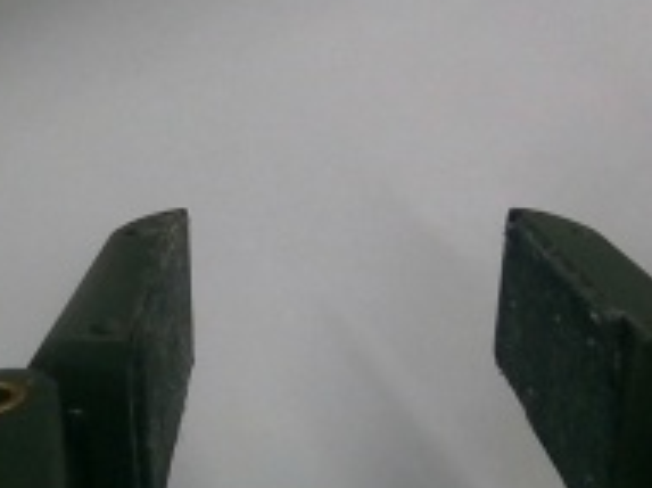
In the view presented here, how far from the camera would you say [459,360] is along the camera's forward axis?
0.560ft

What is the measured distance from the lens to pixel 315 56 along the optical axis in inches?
9.05

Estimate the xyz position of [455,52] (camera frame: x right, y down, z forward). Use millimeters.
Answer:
(38, -56, 218)

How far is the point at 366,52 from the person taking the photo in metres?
0.226

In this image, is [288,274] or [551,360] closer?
[551,360]

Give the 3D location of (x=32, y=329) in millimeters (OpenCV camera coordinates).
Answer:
(-81, 24, 201)

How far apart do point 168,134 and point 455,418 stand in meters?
0.123

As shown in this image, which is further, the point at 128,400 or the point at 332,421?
the point at 332,421

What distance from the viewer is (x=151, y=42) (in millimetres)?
250

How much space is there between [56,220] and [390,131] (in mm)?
103

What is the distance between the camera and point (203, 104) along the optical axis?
0.754 feet

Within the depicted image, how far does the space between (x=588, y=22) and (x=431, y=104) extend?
0.167 ft

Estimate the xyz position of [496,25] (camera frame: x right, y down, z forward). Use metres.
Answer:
(0.050, -0.065, 0.220)

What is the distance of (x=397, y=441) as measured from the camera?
0.164 m

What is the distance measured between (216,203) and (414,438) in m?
0.087

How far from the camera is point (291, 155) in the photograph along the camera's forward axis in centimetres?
21.2

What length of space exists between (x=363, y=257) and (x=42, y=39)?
0.156 meters

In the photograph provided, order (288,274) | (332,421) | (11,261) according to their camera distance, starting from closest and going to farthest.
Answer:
(332,421)
(288,274)
(11,261)

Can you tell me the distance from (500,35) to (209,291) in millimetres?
112

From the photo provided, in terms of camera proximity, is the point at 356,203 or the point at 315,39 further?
the point at 315,39

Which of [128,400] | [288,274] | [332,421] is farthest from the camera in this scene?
[288,274]

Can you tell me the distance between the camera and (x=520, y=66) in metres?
0.210

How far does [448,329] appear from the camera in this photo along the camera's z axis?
17.5 cm
